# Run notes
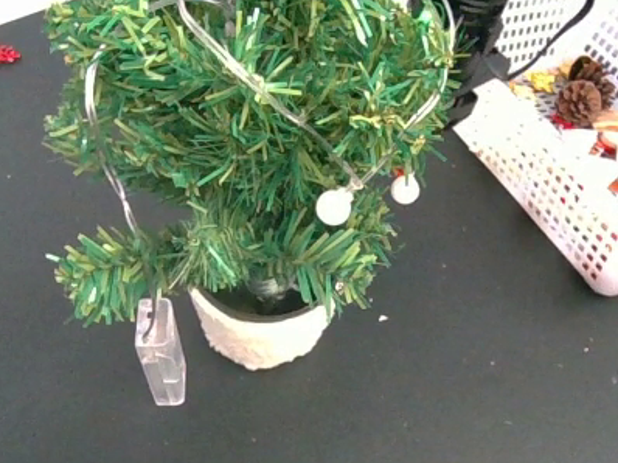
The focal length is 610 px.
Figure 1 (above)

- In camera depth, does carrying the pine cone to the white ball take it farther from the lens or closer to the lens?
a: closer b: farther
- a
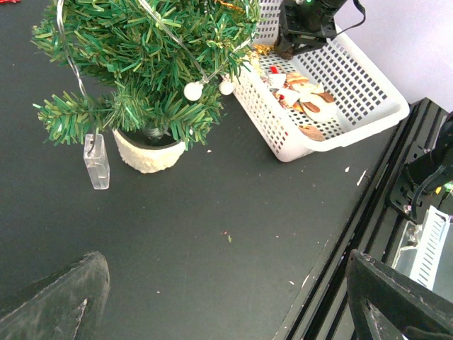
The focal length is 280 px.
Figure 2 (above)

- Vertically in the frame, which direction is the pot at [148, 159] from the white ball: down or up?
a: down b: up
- a
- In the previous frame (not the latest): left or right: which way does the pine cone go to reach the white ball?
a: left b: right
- a
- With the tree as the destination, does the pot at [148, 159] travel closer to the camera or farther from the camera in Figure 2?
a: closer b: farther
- a
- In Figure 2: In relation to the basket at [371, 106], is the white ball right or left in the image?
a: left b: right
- a
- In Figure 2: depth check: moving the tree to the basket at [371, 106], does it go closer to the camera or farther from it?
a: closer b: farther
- b
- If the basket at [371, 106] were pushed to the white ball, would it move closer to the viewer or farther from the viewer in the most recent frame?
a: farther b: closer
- b
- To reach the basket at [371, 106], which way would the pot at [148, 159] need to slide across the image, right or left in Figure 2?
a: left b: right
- b
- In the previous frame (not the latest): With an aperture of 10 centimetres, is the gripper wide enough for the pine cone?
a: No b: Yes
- b
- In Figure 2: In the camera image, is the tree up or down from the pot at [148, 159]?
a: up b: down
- a
